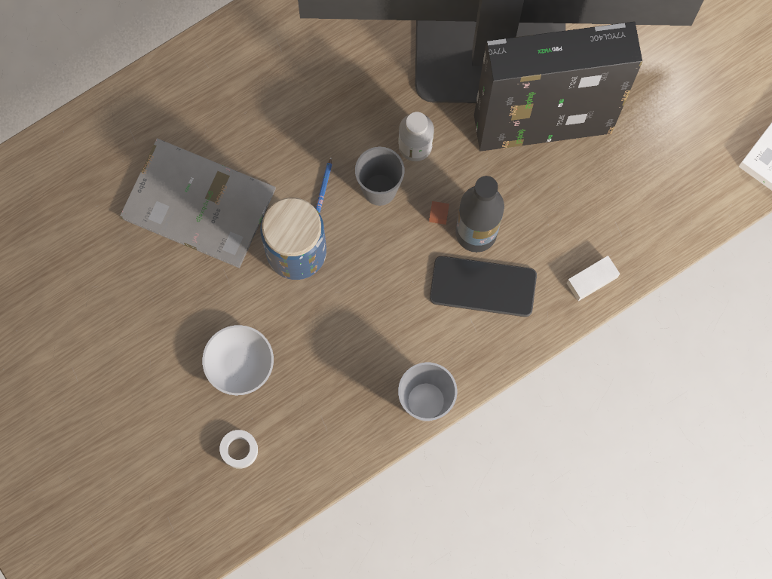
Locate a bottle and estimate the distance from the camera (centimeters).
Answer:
(415, 136), 237.1 centimeters

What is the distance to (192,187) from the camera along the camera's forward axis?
2.434 meters

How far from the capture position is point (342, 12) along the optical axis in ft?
7.731

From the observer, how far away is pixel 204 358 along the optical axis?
2.362 metres

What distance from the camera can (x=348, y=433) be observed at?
7.765 ft

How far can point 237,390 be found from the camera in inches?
93.04

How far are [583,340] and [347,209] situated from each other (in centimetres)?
84.5

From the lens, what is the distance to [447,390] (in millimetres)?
2340

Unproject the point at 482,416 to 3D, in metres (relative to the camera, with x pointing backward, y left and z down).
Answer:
(-3.108, -0.177, 0.233)

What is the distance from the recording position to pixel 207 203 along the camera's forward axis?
2.429 metres

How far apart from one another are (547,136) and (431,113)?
174mm

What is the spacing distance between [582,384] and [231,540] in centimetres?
99.0

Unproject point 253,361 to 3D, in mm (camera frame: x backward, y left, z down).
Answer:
(-2385, 186, 101)

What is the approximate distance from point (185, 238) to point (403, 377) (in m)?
0.383

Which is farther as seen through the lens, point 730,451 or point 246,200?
point 730,451

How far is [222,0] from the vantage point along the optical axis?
3.286m

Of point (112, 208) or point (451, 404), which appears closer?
point (451, 404)

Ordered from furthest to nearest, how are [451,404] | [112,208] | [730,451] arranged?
1. [730,451]
2. [112,208]
3. [451,404]
